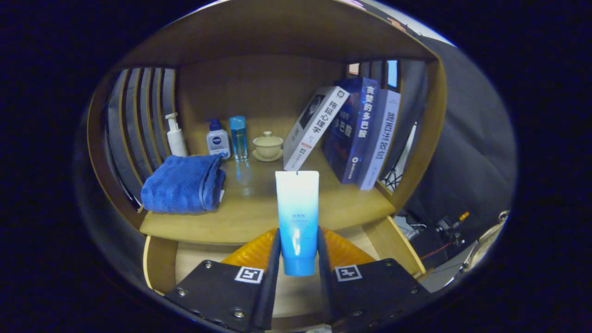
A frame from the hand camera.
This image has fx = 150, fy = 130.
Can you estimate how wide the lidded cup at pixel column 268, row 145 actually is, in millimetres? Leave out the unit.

77

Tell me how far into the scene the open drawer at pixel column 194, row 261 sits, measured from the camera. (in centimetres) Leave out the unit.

22.4

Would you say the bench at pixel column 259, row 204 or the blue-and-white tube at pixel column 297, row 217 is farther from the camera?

bench

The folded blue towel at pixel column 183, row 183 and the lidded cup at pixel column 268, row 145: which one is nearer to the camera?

folded blue towel

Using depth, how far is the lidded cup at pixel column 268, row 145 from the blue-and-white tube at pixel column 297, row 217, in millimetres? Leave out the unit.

284

